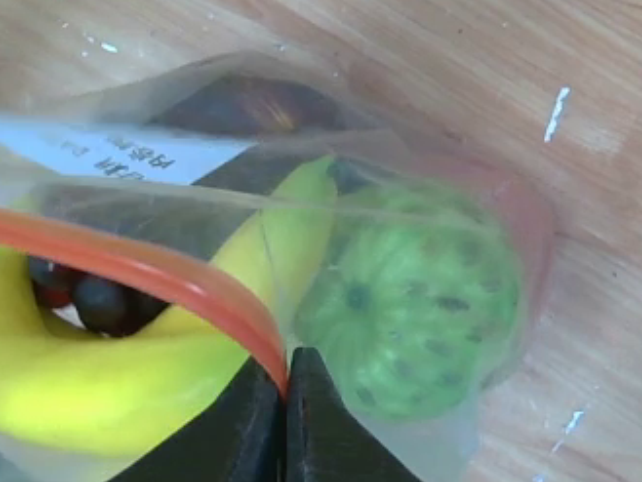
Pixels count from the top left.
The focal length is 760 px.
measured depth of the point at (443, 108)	360 mm
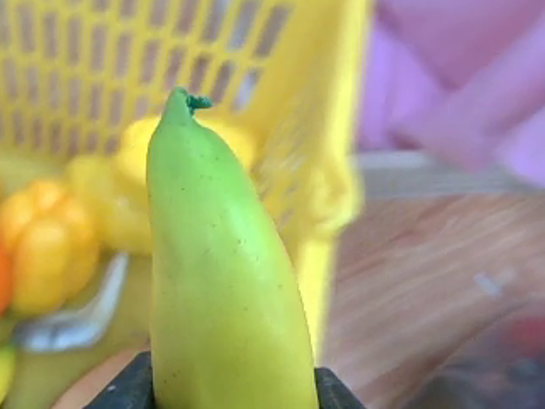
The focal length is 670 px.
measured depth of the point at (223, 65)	406 mm
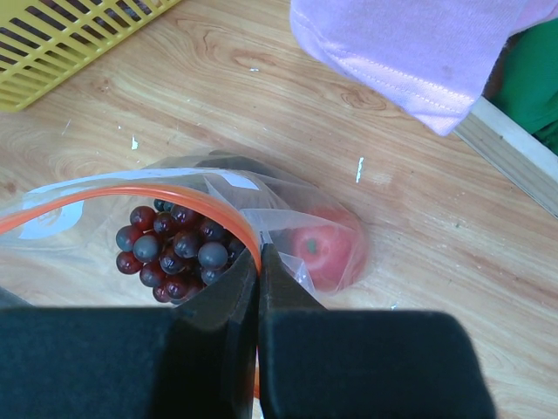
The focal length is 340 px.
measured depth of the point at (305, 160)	353 mm
